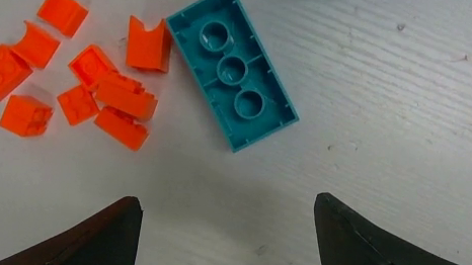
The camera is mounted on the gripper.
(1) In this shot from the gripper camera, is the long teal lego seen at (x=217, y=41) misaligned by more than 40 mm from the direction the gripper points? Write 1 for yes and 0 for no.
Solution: 0
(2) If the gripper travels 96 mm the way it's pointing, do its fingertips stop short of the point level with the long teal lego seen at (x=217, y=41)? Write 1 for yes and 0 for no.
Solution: 0
